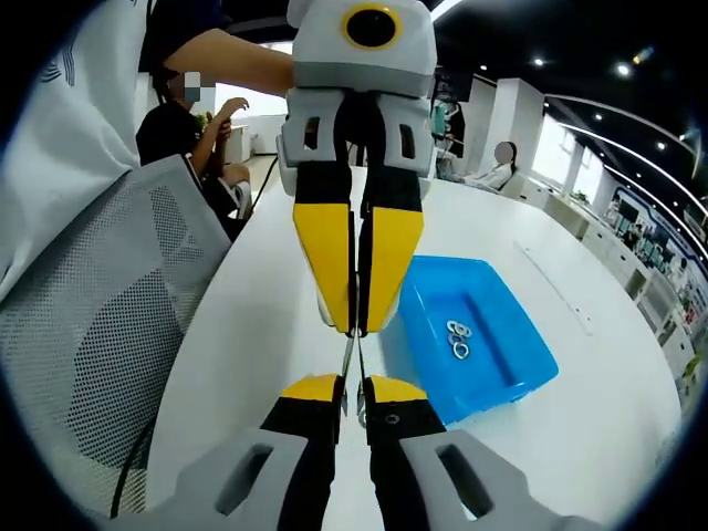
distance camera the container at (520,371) 17.6 cm.
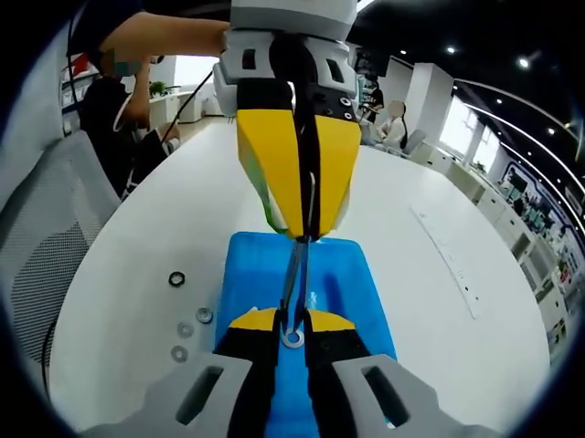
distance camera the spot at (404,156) 179.2 cm.
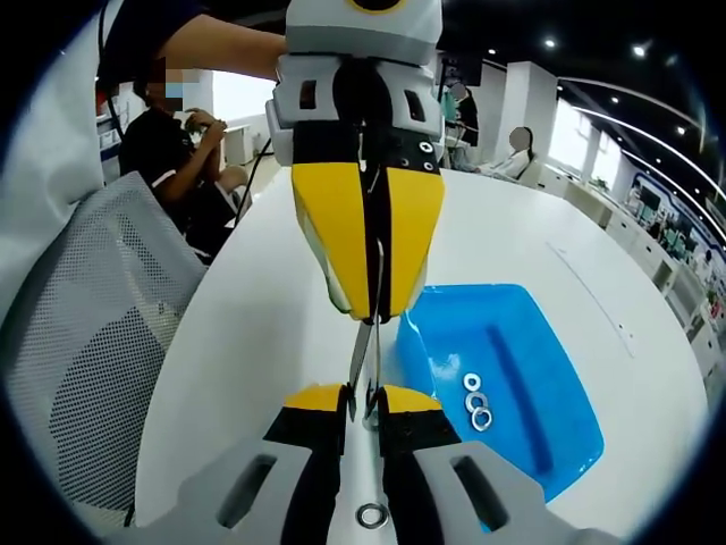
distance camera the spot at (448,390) 16.1 cm.
